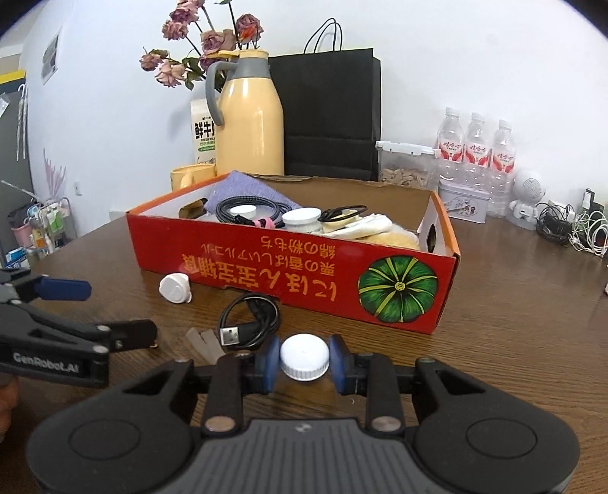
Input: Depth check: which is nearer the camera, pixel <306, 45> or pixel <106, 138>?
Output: pixel <306, 45>
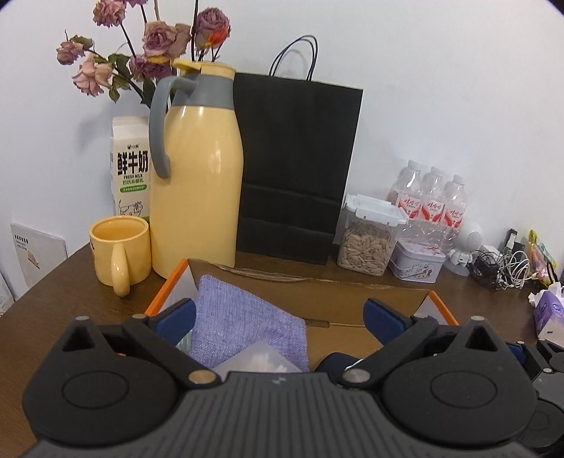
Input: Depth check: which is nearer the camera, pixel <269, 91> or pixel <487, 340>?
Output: pixel <487, 340>
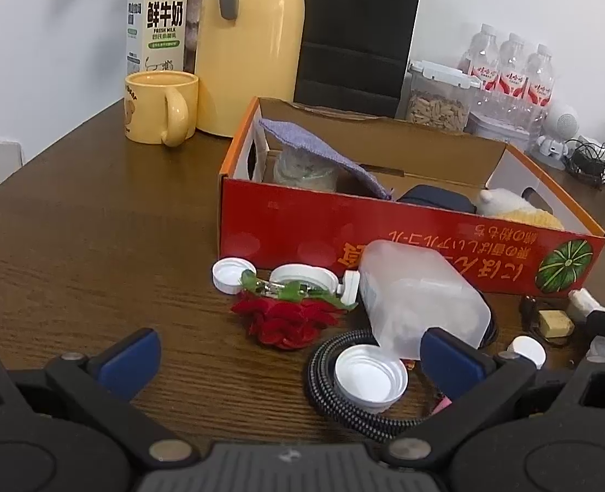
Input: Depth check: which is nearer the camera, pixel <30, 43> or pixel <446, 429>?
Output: pixel <446, 429>
